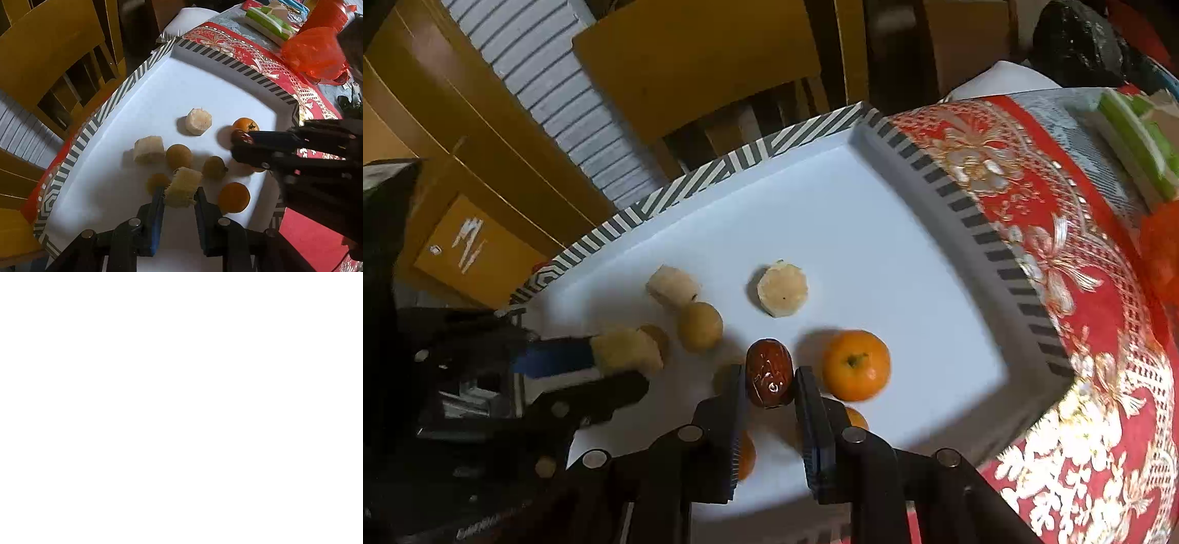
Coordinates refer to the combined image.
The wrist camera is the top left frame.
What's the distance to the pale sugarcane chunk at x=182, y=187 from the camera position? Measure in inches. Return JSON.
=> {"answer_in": 4.1}
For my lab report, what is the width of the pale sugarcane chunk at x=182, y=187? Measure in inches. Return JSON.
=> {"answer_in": 0.7}
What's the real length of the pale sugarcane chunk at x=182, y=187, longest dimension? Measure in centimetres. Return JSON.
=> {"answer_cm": 3.0}
